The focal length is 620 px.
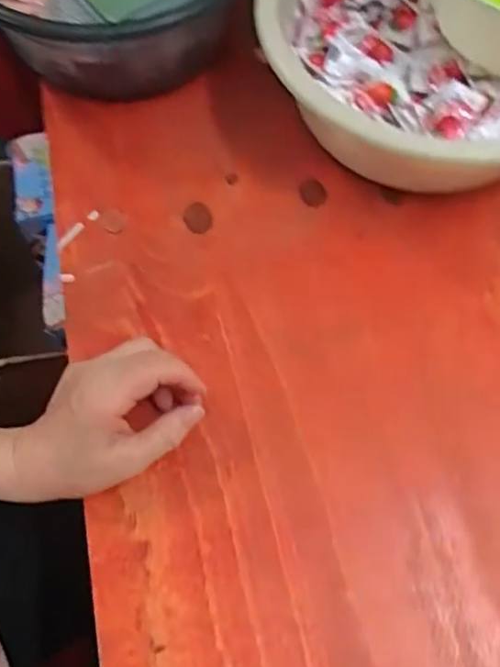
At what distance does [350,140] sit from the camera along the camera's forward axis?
0.468m

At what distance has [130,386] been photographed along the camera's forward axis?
39.1cm

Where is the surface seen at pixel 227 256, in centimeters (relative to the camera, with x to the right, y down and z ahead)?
(-1.8, -6.0, 50.6)

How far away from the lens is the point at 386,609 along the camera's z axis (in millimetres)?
386

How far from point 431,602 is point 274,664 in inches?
4.27

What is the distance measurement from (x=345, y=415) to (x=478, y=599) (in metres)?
0.150

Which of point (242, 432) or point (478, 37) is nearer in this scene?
point (242, 432)

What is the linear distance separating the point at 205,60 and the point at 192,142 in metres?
0.087

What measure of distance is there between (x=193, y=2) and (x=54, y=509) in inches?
18.83

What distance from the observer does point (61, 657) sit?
602 millimetres

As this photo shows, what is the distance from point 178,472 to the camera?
0.431 meters

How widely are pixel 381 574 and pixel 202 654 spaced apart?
0.413 ft

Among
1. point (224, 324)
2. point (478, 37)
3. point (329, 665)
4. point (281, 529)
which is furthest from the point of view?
point (478, 37)

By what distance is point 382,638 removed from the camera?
14.88 inches

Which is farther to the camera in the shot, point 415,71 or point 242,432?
point 415,71

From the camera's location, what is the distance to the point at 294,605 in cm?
38.7

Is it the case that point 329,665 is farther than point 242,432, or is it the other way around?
point 242,432

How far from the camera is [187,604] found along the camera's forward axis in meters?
0.391

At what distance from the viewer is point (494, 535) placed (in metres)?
0.409

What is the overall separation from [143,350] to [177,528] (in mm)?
123

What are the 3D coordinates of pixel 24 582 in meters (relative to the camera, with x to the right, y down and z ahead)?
(-0.228, 0.254, 0.612)

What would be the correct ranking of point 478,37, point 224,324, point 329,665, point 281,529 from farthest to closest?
1. point 478,37
2. point 224,324
3. point 281,529
4. point 329,665

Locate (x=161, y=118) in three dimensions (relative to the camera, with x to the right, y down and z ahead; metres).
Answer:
(-0.080, -0.192, 0.581)
